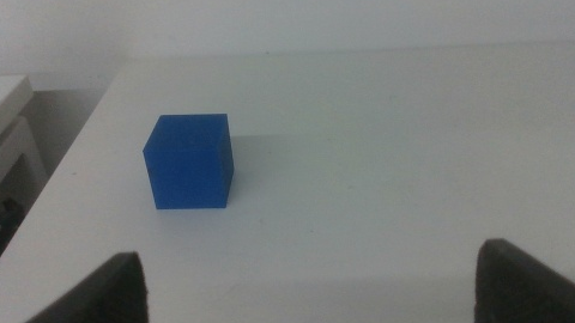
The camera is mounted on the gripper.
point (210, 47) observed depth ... 626mm
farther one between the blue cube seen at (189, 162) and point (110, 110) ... Point (110, 110)
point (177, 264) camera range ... 348mm
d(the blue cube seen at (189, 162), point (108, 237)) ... 76mm
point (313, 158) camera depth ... 443mm
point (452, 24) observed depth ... 606mm
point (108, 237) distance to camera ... 375mm
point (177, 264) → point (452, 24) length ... 424mm
